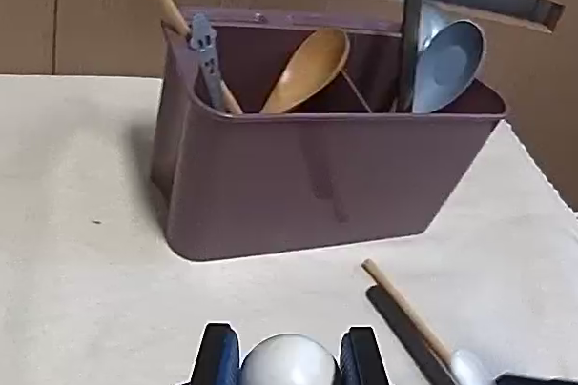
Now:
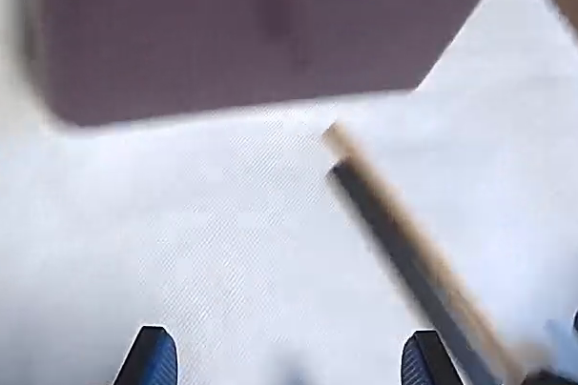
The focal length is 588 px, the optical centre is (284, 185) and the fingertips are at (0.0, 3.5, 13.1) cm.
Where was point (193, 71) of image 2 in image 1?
[273, 225]
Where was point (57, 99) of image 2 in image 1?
[177, 242]
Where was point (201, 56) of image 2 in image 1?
[280, 214]
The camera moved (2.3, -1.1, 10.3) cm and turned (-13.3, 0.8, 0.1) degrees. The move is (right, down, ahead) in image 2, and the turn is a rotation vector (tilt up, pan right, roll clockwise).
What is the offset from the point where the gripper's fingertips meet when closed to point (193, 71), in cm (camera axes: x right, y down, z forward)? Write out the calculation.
Same point in image 1: (273, 225)
Lens distortion: small
With the camera's turn undone = (273, 225) rotated by (13.3, -0.8, -0.1) degrees = (265, 88)
Disparity in x = 265 − 193 = 72 px
Pixels from centre = 265 − 284 = -19 px
Depth = (focal length × move right − pixels from centre × move ahead) ÷ disparity = (588 × 2.3 − (-19) × 10.3) ÷ 72 = (1352.4 − (-195.7)) ÷ 72 = 1548.1 ÷ 72 = 21.5 cm
Right of the camera ≈ -3.4 cm
Down from the camera ≈ -4.3 cm
Offset = (right, down, depth) − fingertips = (-3.4, -4.3, 21.5) − (0.0, 3.5, 13.1) = (-3.4, -7.8, 8.4) cm
Would closing now pinch that exact spot? no
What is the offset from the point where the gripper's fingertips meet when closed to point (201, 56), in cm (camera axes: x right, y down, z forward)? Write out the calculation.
Same point in image 1: (280, 214)
Lens distortion: small
With the camera's turn undone = (280, 214) rotated by (13.3, -0.8, -0.1) degrees = (272, 76)
Disparity in x = 272 − 201 = 71 px
Pixels from centre = 272 − 284 = -12 px
Depth = (focal length × move right − pixels from centre × move ahead) ÷ disparity = (588 × 2.3 − (-12) × 10.3) ÷ 71 = (1352.4 − (-123.6)) ÷ 71 = 1476 ÷ 71 = 20.8 cm
Right of the camera ≈ -3.0 cm
Down from the camera ≈ -4.7 cm
Offset = (right, down, depth) − fingertips = (-3.0, -4.7, 20.8) − (0.0, 3.5, 13.1) = (-3.0, -8.2, 7.7) cm
Would closing now pinch that exact spot? no
